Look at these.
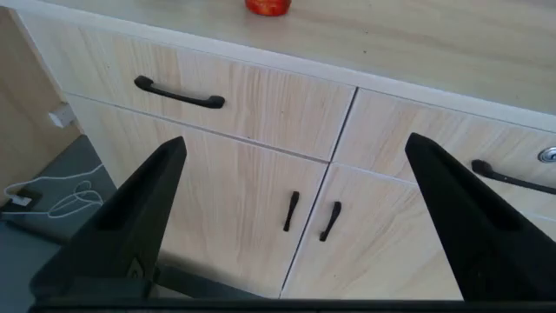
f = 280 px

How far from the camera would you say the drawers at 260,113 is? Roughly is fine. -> 40 centimetres.
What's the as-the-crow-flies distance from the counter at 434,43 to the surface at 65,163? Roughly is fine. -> 152 centimetres.
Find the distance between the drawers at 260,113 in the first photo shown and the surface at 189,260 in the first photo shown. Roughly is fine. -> 83 centimetres.
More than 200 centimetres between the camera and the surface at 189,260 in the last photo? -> Nope.
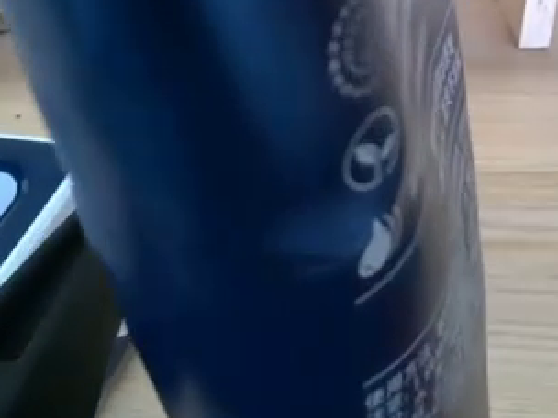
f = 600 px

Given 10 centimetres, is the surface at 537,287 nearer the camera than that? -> Nope.
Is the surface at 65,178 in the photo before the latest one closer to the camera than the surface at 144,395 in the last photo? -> Nope.
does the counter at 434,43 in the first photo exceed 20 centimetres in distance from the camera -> Yep.
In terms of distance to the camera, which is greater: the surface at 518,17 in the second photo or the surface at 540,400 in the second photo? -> The surface at 518,17 in the second photo.
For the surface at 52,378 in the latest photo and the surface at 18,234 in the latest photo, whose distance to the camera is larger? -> The surface at 18,234 in the latest photo.
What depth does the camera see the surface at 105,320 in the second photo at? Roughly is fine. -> 10 centimetres.
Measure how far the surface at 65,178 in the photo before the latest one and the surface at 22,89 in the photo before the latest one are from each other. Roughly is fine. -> 40 centimetres.
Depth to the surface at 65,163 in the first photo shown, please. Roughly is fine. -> 132 centimetres.
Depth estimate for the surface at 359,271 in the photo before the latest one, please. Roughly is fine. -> 74 centimetres.
